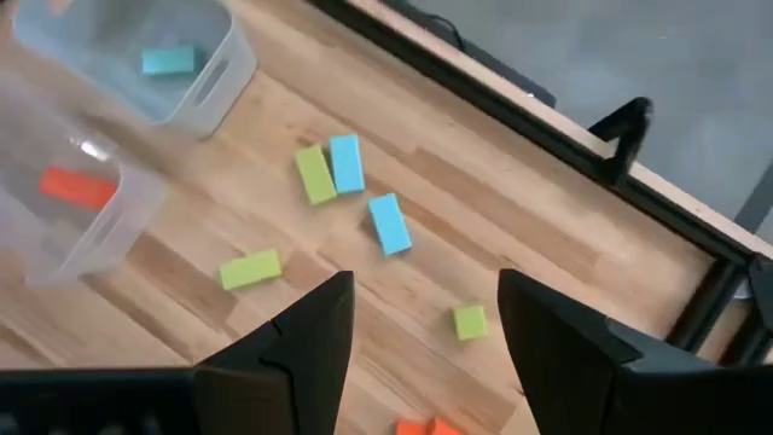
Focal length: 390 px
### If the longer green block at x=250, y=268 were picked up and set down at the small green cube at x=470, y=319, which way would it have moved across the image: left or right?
right

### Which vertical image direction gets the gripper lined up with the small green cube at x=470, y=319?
down

